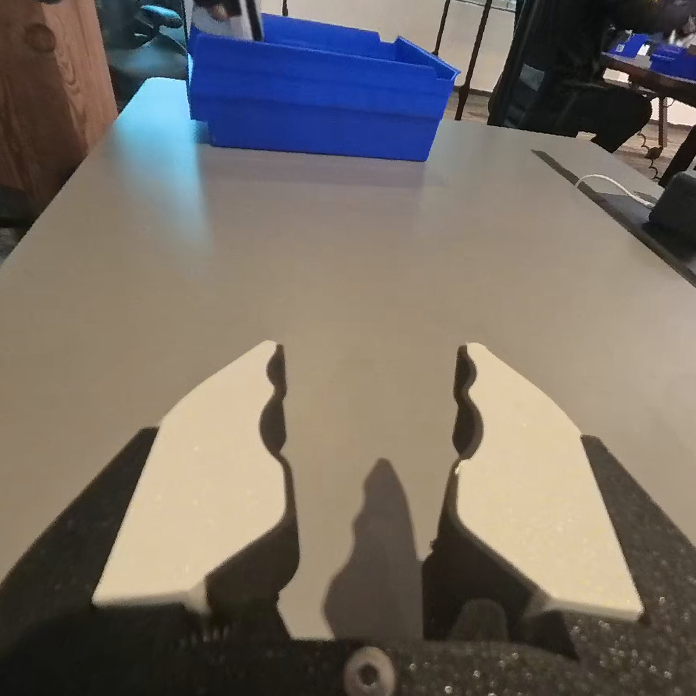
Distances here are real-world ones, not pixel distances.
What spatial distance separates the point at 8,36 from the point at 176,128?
330 millimetres

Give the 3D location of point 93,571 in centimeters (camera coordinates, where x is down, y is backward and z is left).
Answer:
(3.3, -6.4, 3.7)

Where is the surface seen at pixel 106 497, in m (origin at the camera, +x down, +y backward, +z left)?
(0.026, -0.076, 0.041)

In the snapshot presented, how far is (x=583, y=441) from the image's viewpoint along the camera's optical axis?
0.086 meters

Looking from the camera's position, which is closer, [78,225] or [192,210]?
[78,225]

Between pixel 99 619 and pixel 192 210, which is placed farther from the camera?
pixel 192 210

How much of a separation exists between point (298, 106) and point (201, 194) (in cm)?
16.7

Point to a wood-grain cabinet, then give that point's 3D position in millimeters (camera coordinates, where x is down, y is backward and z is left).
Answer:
(18, 85), at (-376, -690, 472)

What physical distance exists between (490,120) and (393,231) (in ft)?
3.766

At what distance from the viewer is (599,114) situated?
2205 mm

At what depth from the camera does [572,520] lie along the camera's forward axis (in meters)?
0.068

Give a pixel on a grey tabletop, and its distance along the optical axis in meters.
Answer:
(359, 253), 0.374 meters

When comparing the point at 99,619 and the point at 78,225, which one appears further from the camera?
the point at 78,225

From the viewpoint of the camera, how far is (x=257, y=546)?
0.066 meters

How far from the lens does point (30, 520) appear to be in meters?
0.175

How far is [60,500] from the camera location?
0.183 meters

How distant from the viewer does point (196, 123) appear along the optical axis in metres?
0.560

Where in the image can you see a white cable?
(634,196)

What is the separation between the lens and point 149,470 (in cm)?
8.1

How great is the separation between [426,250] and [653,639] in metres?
0.367
